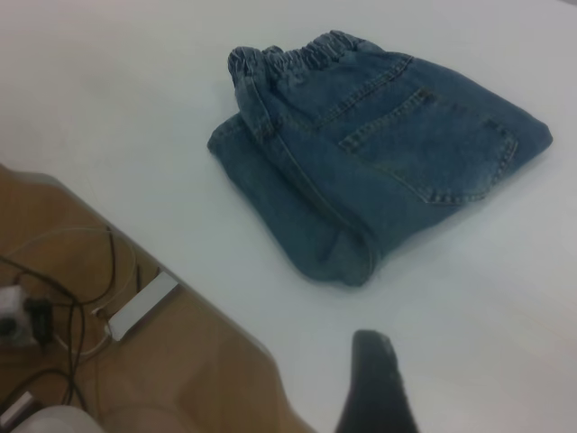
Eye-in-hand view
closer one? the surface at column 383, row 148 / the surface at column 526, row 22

surface at column 383, row 148

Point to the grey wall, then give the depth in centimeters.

Not in view

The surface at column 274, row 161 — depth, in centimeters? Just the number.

51.4

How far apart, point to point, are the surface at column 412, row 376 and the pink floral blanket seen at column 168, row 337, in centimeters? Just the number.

No pink floral blanket in view

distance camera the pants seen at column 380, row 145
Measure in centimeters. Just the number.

51.6

